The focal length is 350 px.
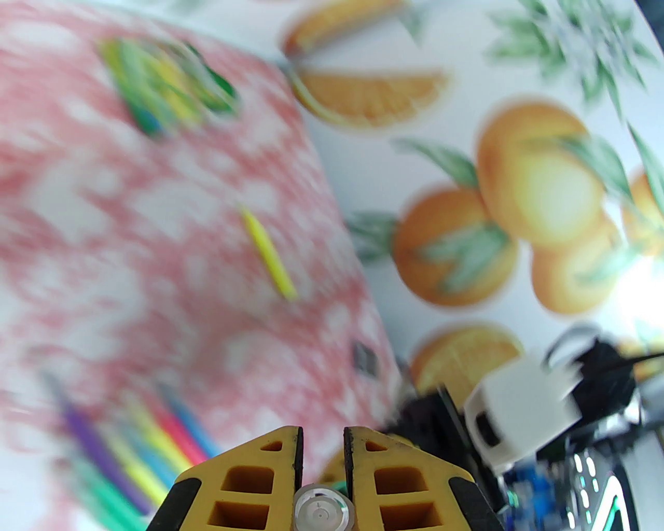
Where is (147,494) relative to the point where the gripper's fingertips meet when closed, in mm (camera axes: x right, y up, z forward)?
(-113, -108, 83)

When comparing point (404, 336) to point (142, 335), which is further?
point (404, 336)

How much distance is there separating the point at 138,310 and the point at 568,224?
2.404 ft

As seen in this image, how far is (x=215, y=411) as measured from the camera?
10.79 inches

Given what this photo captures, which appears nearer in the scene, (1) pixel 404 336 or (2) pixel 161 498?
(2) pixel 161 498

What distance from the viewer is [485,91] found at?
565 mm

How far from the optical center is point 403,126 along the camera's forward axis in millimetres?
647

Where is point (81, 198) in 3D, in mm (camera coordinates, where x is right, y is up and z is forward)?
(-181, 52, 212)

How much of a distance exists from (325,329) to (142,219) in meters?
0.301

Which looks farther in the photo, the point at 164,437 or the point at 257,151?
the point at 257,151

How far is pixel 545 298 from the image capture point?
632mm

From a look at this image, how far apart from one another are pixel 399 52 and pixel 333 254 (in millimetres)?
439

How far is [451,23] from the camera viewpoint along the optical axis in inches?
21.28

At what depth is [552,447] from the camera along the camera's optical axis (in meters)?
0.205

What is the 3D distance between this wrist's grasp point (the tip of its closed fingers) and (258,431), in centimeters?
25.3

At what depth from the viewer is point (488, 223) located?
0.640 metres

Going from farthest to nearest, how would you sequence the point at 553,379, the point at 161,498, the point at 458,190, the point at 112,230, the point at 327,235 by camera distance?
the point at 458,190 > the point at 327,235 > the point at 112,230 > the point at 161,498 > the point at 553,379

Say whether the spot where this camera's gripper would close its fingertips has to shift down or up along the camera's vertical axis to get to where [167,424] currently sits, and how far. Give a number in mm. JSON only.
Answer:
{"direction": "down", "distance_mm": 67}

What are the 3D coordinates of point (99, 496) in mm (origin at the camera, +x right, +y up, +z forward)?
(-138, -142, 143)

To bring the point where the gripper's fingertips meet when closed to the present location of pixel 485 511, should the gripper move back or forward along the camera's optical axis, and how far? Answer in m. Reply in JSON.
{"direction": "back", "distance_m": 0.044}

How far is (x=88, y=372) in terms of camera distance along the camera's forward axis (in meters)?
0.185

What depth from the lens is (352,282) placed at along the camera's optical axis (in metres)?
0.627

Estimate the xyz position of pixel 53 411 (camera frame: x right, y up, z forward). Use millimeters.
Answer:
(-166, -89, 150)

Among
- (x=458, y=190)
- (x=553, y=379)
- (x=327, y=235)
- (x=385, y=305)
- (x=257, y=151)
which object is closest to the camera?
(x=553, y=379)

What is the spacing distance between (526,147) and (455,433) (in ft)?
1.996

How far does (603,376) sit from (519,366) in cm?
8.9

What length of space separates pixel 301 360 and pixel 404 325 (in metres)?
0.410
